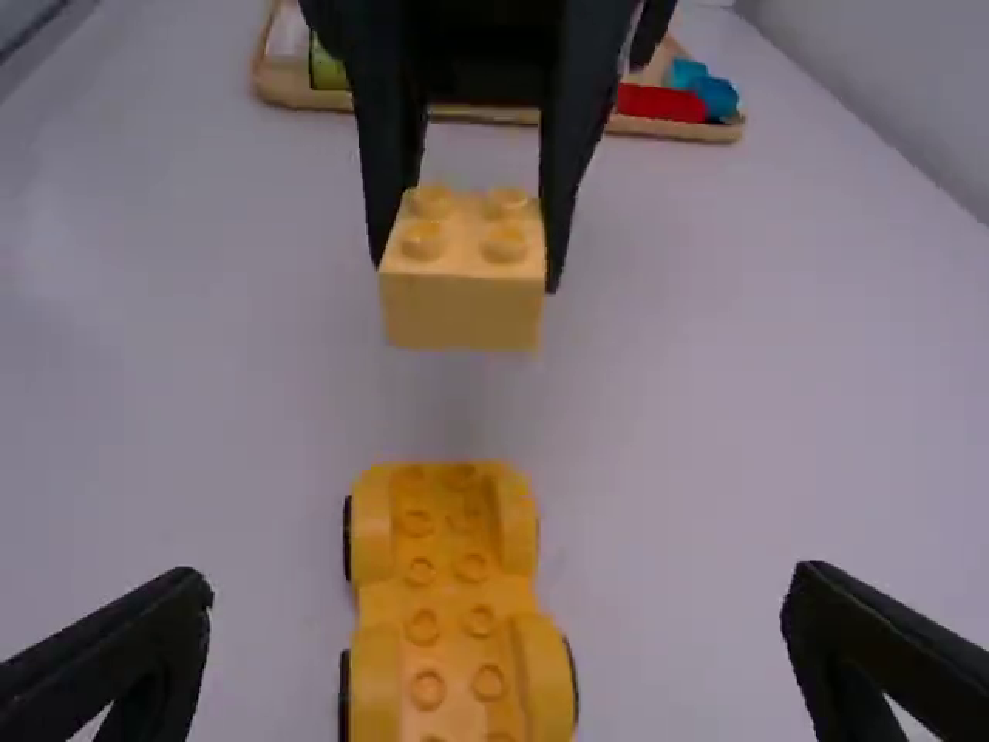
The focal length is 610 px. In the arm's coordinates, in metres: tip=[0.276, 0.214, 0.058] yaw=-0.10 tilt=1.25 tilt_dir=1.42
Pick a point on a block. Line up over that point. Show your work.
Block: pixel (465, 306)
Where the gripper would land: (452, 736)
Error right in the picture ≈ -0.010 m, ignoring height (the point only appears right of the landing spot because of the viewpoint)
Error up in the picture ≈ 0.049 m
Picture right, in the arm's axes = (cos(yaw), sin(yaw)) = (cos(-0.10), sin(-0.10)) = (0.995, -0.100)
Picture up, in the arm's axes = (-sin(yaw), cos(yaw)) = (0.100, 0.995)
Move = error right × picture right + error up × picture up = -0.010 × (0.995, -0.100) + 0.049 × (0.100, 0.995) = (-0.005, 0.050) m
New position = tip + move = (0.276, 0.214) + (-0.005, 0.050) = (0.271, 0.264) m
Length of the move = √((-0.005)² + 0.050²) = 0.050 m
Lined up to begin with (within 0.02 m)? 0.050 ≥ 0.02, so no
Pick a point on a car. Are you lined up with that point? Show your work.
Car: pixel (450, 620)
Where the gripper would land: (452, 736)
Error right in the picture ≈ -0.002 m
Error up in the picture ≈ 0.029 m
Picture right, in the arm's axes = (cos(yaw), sin(yaw)) = (cos(-0.10), sin(-0.10)) = (0.995, -0.100)
Picture up, in the arm's axes = (-sin(yaw), cos(yaw)) = (0.100, 0.995)
Move = error right × picture right + error up × picture up = -0.002 × (0.995, -0.100) + 0.029 × (0.100, 0.995) = (0.001, 0.029) m
New position = tip + move = (0.276, 0.214) + (0.001, 0.029) = (0.277, 0.243) m
Length of the move = √(0.001² + 0.029²) = 0.029 m
Lined up (within 0.02 m)? 0.029 ≥ 0.02, so no
